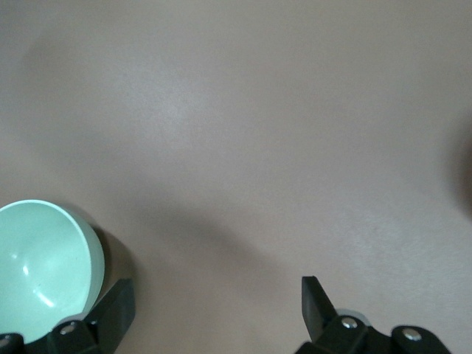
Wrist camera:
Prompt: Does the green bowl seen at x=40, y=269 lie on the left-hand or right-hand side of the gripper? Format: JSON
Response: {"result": "left"}

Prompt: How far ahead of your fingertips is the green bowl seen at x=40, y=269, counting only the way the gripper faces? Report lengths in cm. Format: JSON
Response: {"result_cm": 13.4}

